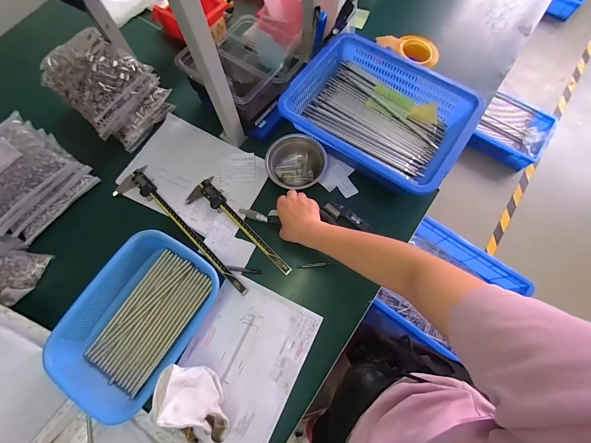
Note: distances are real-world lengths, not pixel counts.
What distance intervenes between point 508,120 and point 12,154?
176.7cm

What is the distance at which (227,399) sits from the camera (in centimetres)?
49.7

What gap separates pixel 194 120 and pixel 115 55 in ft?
0.610

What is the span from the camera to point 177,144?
660 millimetres

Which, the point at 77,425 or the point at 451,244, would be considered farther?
the point at 451,244

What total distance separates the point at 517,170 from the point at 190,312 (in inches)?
59.15

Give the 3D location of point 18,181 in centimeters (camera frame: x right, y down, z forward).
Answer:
(-51.8, -7.6, 52.2)

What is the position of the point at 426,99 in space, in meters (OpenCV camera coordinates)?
(0.285, -0.265, 0.606)

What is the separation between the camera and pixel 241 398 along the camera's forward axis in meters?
0.497

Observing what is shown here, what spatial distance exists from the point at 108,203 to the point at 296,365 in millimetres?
526

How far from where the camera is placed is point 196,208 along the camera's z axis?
61.0cm

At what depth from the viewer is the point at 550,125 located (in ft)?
4.101

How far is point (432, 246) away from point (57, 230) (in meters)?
0.959

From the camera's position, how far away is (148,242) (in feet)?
1.756

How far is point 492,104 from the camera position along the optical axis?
1.372m

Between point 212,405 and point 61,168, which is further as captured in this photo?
point 61,168

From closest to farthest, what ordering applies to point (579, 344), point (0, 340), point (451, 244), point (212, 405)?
point (579, 344) → point (212, 405) → point (0, 340) → point (451, 244)

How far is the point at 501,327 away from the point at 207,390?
1.455ft

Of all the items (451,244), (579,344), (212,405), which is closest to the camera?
(579,344)

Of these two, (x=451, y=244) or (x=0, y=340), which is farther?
(x=451, y=244)

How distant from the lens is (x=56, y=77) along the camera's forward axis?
22.22 inches

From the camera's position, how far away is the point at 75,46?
1.852 ft

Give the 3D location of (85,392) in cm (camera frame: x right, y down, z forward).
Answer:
(-34.7, 28.3, 46.0)
